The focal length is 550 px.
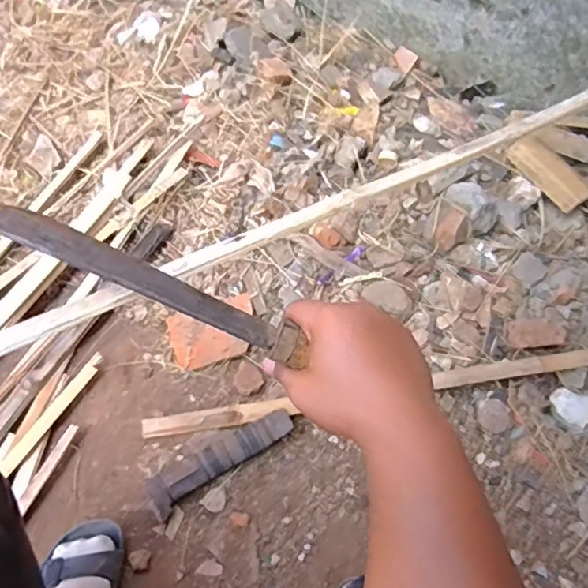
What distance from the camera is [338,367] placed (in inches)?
14.17

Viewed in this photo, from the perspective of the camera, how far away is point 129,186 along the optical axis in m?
1.116

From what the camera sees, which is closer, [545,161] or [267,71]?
[545,161]

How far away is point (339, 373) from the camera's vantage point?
0.358 meters

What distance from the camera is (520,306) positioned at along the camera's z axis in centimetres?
98.9

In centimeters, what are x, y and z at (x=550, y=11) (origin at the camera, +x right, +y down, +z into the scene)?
(53.7, -58.7, 117.4)

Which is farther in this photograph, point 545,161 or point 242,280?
point 545,161

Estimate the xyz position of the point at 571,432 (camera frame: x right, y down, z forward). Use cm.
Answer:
(45.1, 22.6, 85.8)

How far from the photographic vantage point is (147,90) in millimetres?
1291

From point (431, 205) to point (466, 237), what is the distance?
0.095 m

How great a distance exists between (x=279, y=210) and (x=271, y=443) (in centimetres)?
44.4

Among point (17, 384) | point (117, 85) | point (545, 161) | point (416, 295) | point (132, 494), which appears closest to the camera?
point (132, 494)

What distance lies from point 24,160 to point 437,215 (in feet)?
2.788

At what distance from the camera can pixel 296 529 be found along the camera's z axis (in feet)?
2.568

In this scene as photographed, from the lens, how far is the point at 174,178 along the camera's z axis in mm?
1137

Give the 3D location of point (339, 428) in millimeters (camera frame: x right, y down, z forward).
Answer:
(30, 88, 348)

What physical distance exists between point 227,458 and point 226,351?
200 mm

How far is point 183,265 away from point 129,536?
0.535m

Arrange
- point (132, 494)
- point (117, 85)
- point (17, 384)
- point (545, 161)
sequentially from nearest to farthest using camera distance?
1. point (132, 494)
2. point (17, 384)
3. point (545, 161)
4. point (117, 85)

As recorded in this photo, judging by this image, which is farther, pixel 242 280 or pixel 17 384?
pixel 242 280

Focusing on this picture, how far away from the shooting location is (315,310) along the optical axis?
0.381 metres

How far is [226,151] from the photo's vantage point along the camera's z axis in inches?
47.04

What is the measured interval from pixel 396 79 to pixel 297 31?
303mm
